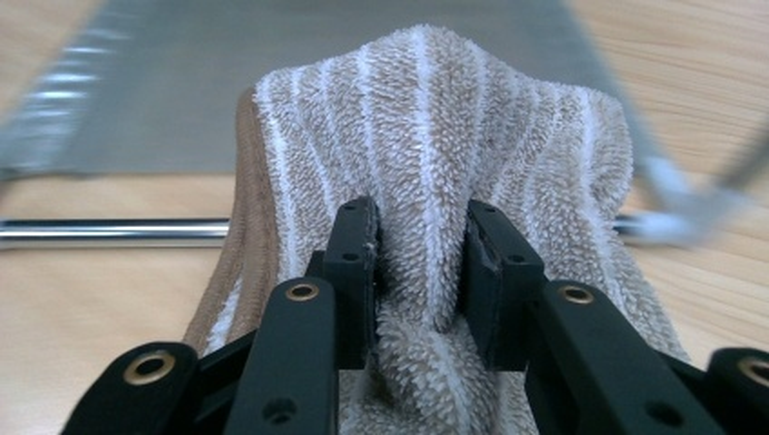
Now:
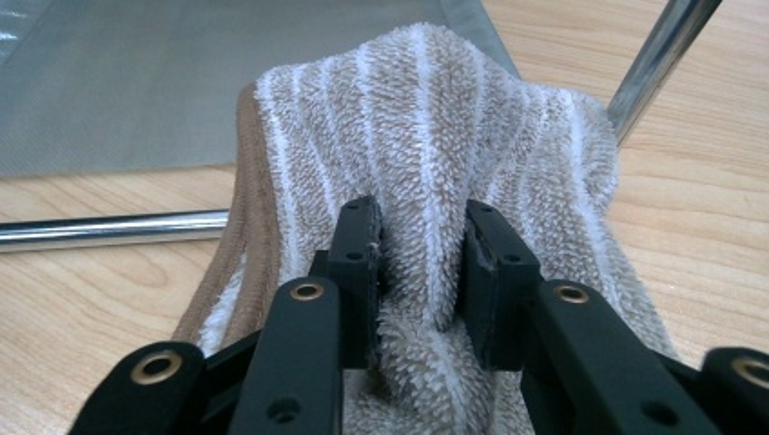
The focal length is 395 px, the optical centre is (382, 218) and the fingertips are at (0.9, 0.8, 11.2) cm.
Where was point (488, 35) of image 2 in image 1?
[579, 49]
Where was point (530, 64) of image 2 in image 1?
[631, 83]
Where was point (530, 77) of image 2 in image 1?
[629, 95]
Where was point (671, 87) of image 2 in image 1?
out of view
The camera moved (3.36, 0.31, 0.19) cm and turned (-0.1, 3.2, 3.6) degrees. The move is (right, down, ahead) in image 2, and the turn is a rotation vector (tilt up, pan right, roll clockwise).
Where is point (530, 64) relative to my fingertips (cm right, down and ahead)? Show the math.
Same point in image 1: (631, 83)
Lens distortion: small
Corrected for the turn = (631, 83) rotated by (0.1, -3.2, -3.6) degrees = (593, 72)
Parallax in x = 593 - 530 = 63 px
Pixels from centre = 593 - 382 = 211 px
Depth = (focal length * move right - pixels from centre * move ahead) / parallax = (395 * 3.36 - 211 * 0.19) / 63 = (1327.2 - 40.09) / 63 = 1287.11 / 63 = 20.4 cm
Right of the camera = (x - centre x) * depth / focal length = (530 - 382) * 20.4 / 395 = 7.6 cm
Down from the camera = (y - centre y) * depth / focal length = (64 - 218) * 20.4 / 395 = -8.0 cm
Offset = (right, down, depth) - fingertips = (7.6, -8.0, 20.4) - (0.9, 0.8, 11.2) = (6.7, -8.8, 9.2) cm
Between the fingers? no
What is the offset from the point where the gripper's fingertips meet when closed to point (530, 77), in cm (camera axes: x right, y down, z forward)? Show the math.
Same point in image 1: (629, 95)
Lens distortion: small
Corrected for the turn = (629, 95) rotated by (0.1, -3.2, -3.6) degrees = (592, 84)
Parallax in x = 592 - 530 = 62 px
Pixels from centre = 592 - 382 = 210 px
Depth = (focal length * move right - pixels from centre * move ahead) / parallax = (395 * 3.36 - 210 * 0.19) / 62 = (1327.2 - 39.9) / 62 = 1287.3 / 62 = 20.8 cm
Right of the camera = (x - centre x) * depth / focal length = (530 - 382) * 20.8 / 395 = 7.8 cm
Down from the camera = (y - centre y) * depth / focal length = (77 - 218) * 20.8 / 395 = -7.4 cm
Offset = (right, down, depth) - fingertips = (7.8, -7.4, 20.8) - (0.9, 0.8, 11.2) = (6.9, -8.2, 9.6) cm
Between the fingers? no
